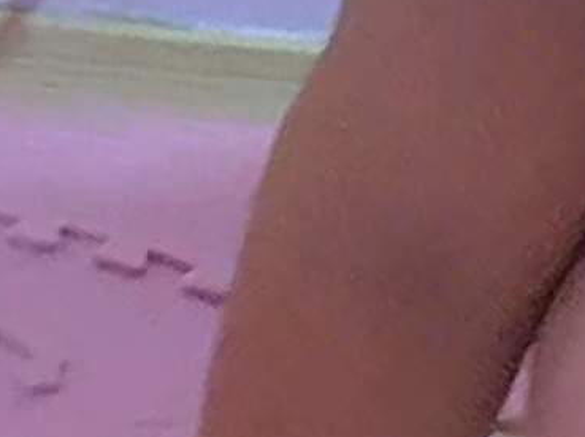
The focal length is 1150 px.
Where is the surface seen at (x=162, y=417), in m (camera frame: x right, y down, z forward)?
(-0.071, 0.109, 0.625)

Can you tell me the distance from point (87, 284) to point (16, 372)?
0.071m

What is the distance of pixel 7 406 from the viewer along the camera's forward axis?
1.955 ft

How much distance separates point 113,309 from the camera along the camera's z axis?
2.109 feet

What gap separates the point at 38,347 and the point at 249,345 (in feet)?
1.021

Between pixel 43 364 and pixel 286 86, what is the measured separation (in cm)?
29.8

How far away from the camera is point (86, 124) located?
0.800 meters

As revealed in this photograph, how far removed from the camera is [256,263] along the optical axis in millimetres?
329

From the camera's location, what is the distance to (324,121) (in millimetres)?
315

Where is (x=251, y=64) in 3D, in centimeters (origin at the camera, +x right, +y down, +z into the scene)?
(-2.9, -10.9, 81.6)

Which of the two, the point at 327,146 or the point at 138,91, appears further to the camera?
the point at 138,91

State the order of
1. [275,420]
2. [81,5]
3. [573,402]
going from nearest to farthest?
[573,402]
[275,420]
[81,5]

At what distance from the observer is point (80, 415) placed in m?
0.607

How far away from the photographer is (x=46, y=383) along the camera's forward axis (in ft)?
1.993

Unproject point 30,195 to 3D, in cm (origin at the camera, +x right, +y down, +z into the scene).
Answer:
(-17.5, -1.5, 76.4)

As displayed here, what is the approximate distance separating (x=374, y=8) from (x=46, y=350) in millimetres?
373

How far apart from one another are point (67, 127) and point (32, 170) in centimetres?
4.3

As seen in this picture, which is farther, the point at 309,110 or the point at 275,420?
the point at 275,420

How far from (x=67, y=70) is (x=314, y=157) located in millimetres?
513

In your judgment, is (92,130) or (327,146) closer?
(327,146)

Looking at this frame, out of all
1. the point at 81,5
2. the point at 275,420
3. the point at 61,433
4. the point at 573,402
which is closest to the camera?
the point at 573,402

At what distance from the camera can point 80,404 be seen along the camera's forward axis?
0.608m

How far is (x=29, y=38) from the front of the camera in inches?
30.62
